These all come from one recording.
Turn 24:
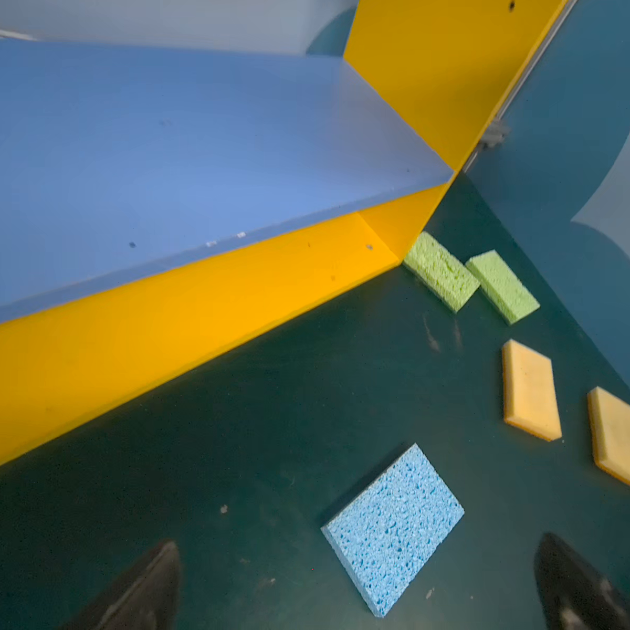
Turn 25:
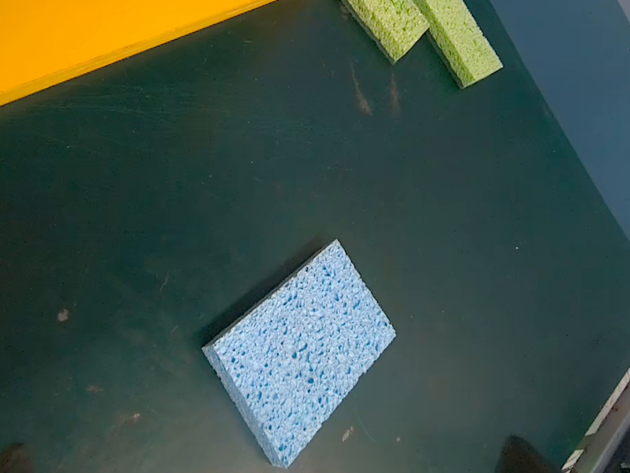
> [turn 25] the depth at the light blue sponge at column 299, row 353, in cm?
28 cm.
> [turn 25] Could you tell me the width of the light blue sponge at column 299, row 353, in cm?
8 cm.
